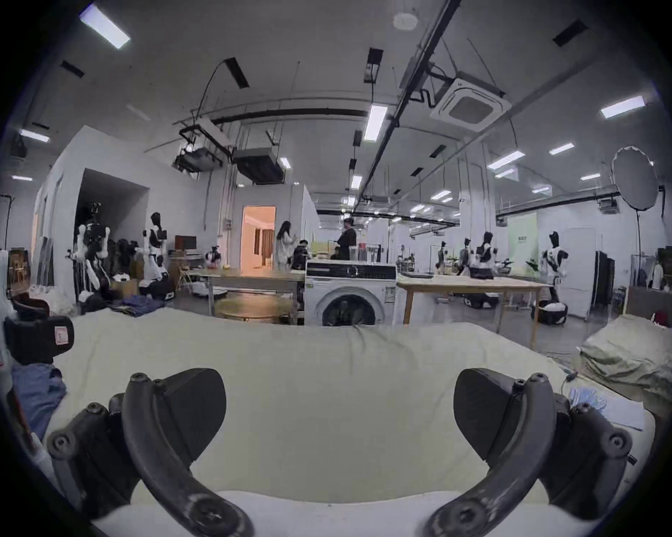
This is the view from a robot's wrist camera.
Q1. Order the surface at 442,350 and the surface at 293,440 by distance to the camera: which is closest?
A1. surface at 293,440

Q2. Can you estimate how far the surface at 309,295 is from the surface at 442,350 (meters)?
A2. 0.85

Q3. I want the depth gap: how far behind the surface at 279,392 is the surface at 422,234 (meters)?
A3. 7.27

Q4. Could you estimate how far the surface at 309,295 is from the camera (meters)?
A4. 1.27

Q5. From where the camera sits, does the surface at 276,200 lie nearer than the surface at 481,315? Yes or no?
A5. No.

